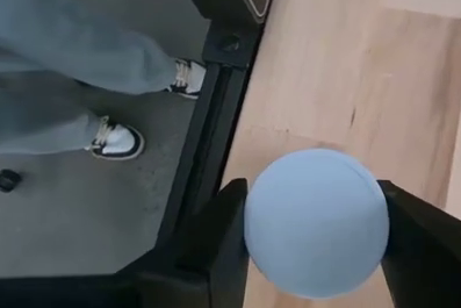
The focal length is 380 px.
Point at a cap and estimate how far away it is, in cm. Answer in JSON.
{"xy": [256, 251], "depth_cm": 8.8}
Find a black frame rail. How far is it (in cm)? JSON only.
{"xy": [207, 141], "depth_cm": 17.8}
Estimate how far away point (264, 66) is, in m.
0.18
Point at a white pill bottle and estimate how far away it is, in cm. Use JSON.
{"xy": [316, 223], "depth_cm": 8.9}
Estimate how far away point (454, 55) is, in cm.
16.9
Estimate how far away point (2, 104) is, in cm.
82.8
